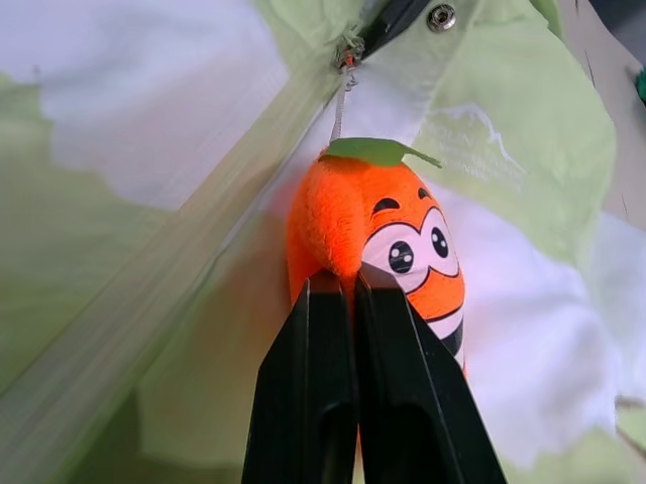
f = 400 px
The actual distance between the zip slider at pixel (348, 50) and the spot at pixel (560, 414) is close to eighteen centimetres.
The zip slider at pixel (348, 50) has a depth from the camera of eighteen centimetres.
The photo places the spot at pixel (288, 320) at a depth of seven centimetres.
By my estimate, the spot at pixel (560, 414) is fifteen centimetres from the camera.
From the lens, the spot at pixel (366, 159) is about eleven centimetres away.
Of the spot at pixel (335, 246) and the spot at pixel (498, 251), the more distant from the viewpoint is the spot at pixel (498, 251).
